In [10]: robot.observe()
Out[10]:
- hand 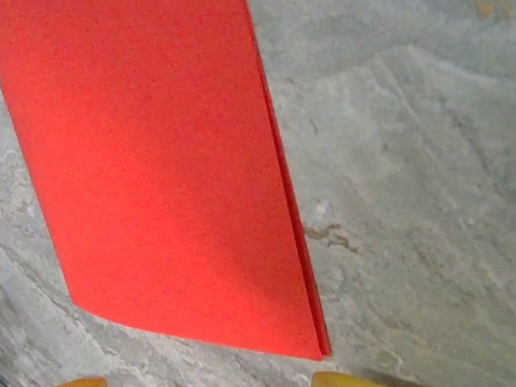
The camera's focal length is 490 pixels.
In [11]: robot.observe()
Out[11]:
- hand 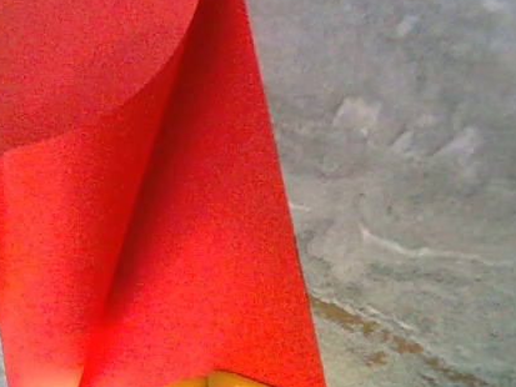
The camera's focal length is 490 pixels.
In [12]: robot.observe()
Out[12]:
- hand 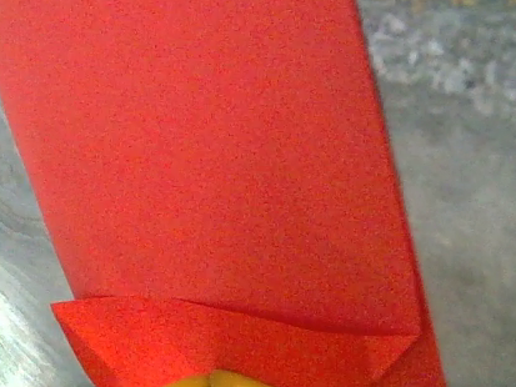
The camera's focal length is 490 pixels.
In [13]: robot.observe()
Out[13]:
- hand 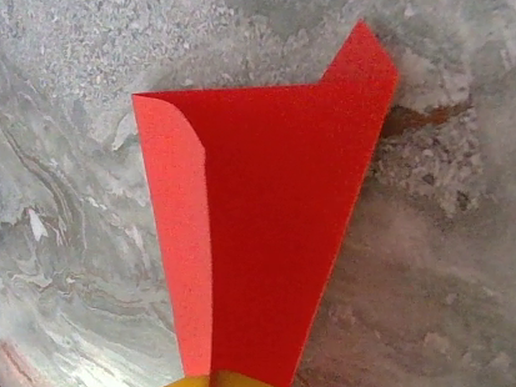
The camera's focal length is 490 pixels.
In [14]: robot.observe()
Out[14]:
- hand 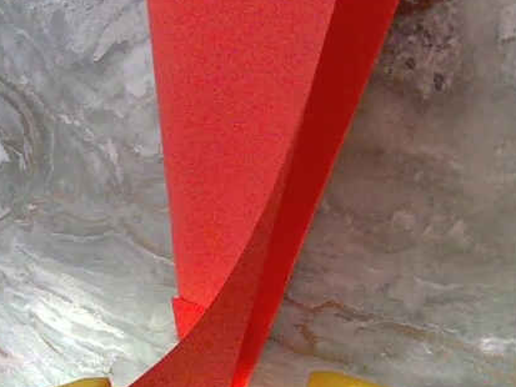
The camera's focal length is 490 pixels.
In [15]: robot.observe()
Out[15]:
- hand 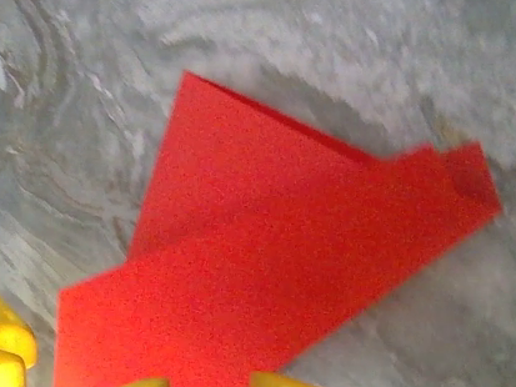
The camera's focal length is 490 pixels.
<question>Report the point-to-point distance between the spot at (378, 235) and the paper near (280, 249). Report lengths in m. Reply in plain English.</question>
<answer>Around 0.025 metres.</answer>
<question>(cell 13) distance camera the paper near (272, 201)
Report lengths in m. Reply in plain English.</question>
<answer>Looks like 0.097 metres.</answer>
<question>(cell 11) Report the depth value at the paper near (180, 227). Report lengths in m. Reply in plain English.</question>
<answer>Maybe 0.081 metres.</answer>
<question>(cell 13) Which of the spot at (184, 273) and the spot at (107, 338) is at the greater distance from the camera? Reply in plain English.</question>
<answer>The spot at (107, 338) is the more distant one.</answer>
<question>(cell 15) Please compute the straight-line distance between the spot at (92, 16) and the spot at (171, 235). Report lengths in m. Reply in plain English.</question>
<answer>It comes to 0.085 metres.</answer>
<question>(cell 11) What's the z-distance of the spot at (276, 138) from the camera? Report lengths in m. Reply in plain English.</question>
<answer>About 0.066 metres.</answer>
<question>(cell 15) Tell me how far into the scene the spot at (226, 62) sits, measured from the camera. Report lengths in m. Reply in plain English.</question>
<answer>The camera is 0.134 metres from the spot at (226, 62).</answer>
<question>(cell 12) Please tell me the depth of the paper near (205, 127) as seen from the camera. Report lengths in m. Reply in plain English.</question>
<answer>Roughly 0.075 metres from the viewpoint.</answer>
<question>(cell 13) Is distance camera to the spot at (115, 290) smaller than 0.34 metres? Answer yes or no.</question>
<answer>Yes.</answer>
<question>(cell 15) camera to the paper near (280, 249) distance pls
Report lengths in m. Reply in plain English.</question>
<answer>It's 0.119 metres away.</answer>
